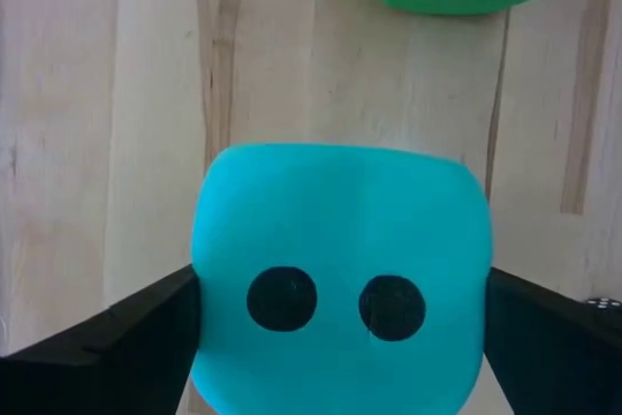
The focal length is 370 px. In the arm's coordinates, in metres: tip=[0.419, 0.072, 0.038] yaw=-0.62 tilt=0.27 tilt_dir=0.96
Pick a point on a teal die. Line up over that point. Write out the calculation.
Teal die: pixel (343, 277)
Spot straight below the gripper: (339, 276)
Offset right in the image ~ -0.001 m
Offset up in the image ~ 0.005 m
Image right, in the arm's axes = (cos(yaw), sin(yaw)) = (cos(-0.62), sin(-0.62)) = (0.814, -0.581)
Image up, in the arm's axes = (-sin(yaw), cos(yaw)) = (0.581, 0.814)
Move = offset right * image right + offset up * image up = -0.001 * (0.814, -0.581) + 0.005 * (0.581, 0.814) = (0.002, 0.005) m
Goal = tip + move = (0.419, 0.072) + (0.002, 0.005) = (0.421, 0.077) m
Length of the move = sqrt(0.002**2 + 0.005**2) = 0.005 m
Lined up to begin with (within 0.02 m)? 0.005 < 0.02, so yes
